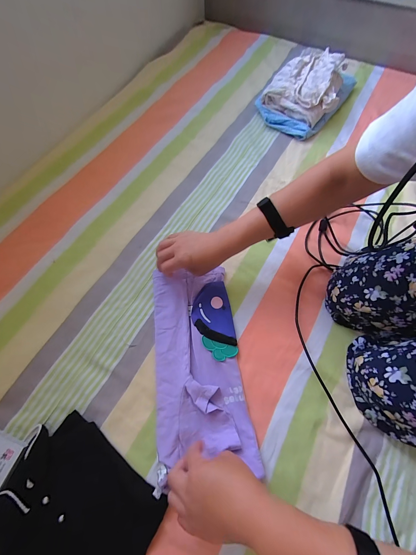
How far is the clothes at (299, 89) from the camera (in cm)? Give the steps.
Opposite edges: (340, 53), (274, 129)
Real size: about 29.8 cm
Size in pixels = sqrt((340 - 274)^2 + (129 - 53)^2) = 101 px
Focal length: about 240 px
Distance = focal length * real size / size in pixels = 240 * 29.8 / 101 = 70.8 cm
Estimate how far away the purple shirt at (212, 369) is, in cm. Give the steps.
Opposite edges: (155, 269), (165, 492)
Real size: about 41.6 cm
Size in pixels = sqrt((165 - 155)^2 + (492 - 269)^2) = 223 px
Distance = focal length * real size / size in pixels = 240 * 41.6 / 223 = 44.8 cm
